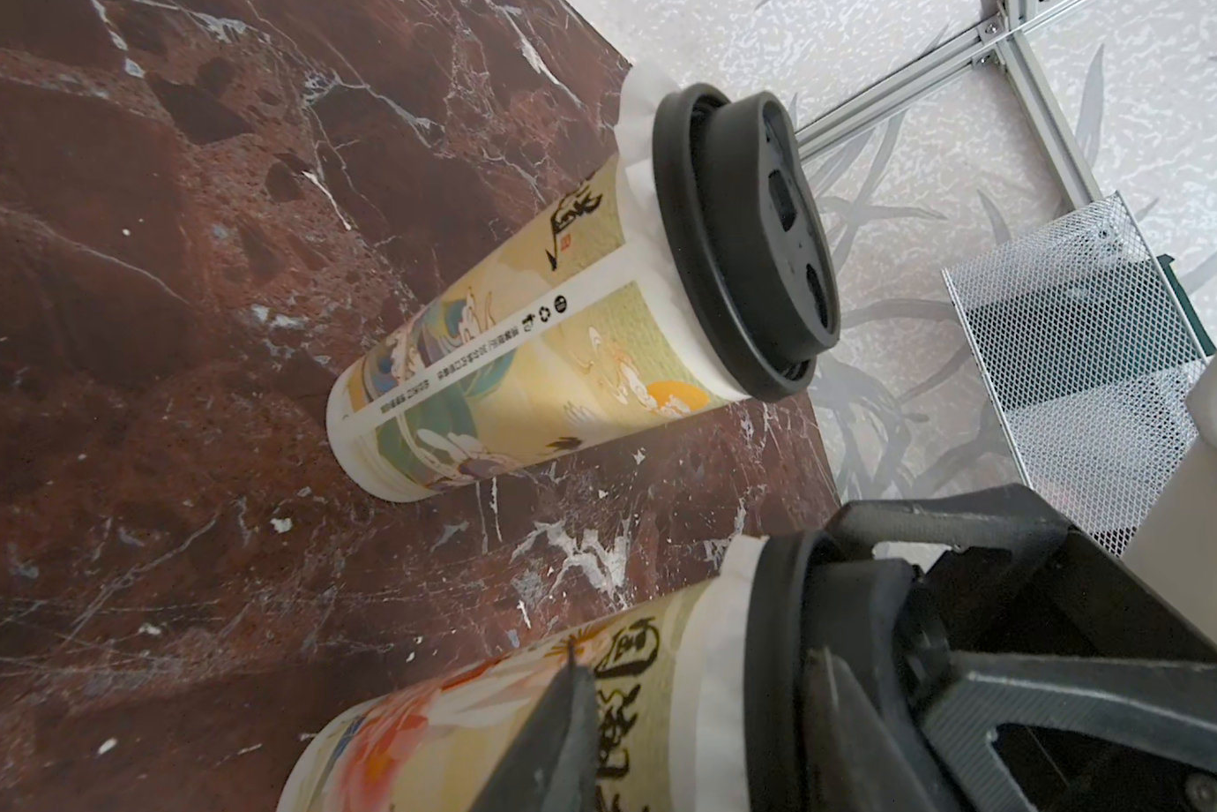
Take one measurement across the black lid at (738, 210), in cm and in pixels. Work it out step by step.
Real span ≈ 8.6 cm
Endpoints: (701, 85), (793, 393)
Span in the image = √((793 − 701)² + (393 − 85)²) = 321 px
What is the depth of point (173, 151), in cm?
21.1
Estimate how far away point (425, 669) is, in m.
0.23
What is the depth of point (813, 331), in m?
0.16
